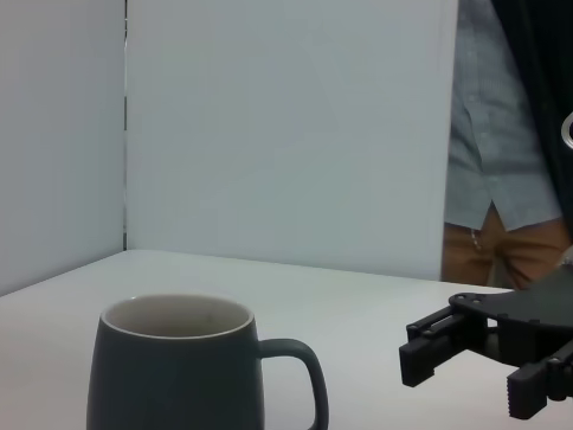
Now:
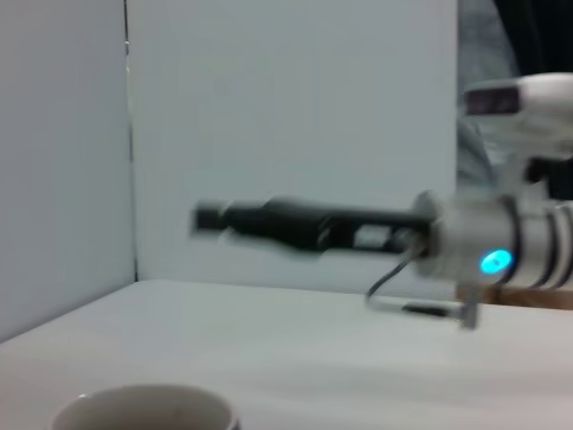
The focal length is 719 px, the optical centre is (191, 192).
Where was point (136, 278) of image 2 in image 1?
[125, 248]
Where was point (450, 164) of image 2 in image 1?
[445, 144]
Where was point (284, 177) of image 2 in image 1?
[278, 152]
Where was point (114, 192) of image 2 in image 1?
[107, 160]
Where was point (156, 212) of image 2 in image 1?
[149, 183]
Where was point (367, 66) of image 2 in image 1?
[367, 43]
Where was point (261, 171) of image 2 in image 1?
[255, 145]
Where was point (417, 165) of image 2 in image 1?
[412, 144]
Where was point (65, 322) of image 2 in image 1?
[52, 286]
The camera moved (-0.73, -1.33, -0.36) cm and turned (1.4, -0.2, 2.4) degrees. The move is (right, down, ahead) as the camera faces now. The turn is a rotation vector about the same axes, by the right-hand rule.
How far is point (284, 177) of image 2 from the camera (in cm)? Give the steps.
Match in image 1: (278, 152)
Lens distortion: small
Without the rotation = (278, 152) rotated by (-1.4, 0.2, -2.4) degrees = (279, 166)
Parallax in y = 166 - 177 = -11 px
Pixels from centre = 166 - 192 = -26 px
Depth = (focal length * move down - pixels from centre * move ahead) / parallax = (719 * (-1.33) - (-26) * (-0.36)) / (-11) = (-956.27 - 9.36) / (-11) = -965.63 / (-11) = 87.8 cm
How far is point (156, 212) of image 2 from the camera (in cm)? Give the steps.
Match in image 1: (149, 183)
Lens distortion: small
Without the rotation = (149, 183) rotated by (-1.4, 0.2, -2.4) degrees = (152, 202)
Parallax in y = 202 - 212 = -10 px
Pixels from centre = 202 - 192 = 10 px
Depth = (focal length * move down - pixels from centre * move ahead) / parallax = (719 * (-1.33) - 10 * (-0.36)) / (-10) = (-956.27 - (-3.6)) / (-10) = -952.67 / (-10) = 95.3 cm
